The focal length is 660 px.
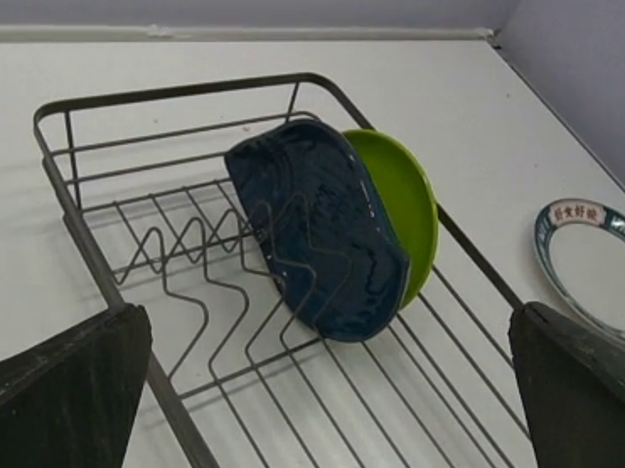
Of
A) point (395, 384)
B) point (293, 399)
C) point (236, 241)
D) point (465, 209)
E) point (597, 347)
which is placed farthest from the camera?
point (465, 209)

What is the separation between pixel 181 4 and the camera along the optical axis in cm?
73.4

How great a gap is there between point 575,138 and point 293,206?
1.748 ft

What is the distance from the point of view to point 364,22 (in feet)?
2.88

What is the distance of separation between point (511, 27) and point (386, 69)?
304 mm

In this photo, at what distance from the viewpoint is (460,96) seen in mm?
837

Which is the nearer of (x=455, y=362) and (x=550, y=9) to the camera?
(x=455, y=362)

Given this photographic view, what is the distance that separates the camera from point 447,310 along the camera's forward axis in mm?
584

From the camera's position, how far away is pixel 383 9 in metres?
0.87

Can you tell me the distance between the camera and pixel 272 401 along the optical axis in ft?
1.53

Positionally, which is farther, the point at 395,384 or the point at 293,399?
the point at 395,384

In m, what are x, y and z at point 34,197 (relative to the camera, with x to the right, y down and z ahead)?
(-0.214, -0.028, 0.522)

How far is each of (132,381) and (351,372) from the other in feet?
1.23

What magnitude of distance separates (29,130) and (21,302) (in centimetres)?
17.5

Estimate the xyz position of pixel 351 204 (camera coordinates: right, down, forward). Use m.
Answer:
(0.026, -0.020, 0.440)

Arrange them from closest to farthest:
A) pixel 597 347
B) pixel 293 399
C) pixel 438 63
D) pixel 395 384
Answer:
pixel 597 347 < pixel 293 399 < pixel 395 384 < pixel 438 63

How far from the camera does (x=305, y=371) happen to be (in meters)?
0.49

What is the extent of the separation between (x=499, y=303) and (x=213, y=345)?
27.8 cm

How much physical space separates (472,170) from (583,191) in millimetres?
160

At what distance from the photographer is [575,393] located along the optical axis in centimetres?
10.6

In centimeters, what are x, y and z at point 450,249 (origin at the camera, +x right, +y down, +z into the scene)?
(13.6, 1.6, 63.9)

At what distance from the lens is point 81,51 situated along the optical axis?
656 mm
